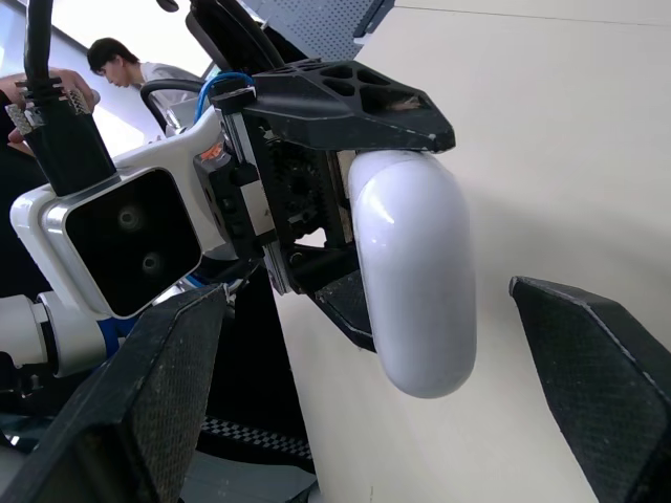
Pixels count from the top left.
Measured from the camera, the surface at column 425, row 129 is 8 centimetres away.
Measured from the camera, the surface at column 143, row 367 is 6 centimetres away.
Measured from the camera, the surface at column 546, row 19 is 35 centimetres away.
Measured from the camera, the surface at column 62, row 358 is 30 centimetres away.
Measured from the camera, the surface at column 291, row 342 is 42 centimetres away.
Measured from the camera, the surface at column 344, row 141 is 9 centimetres away.
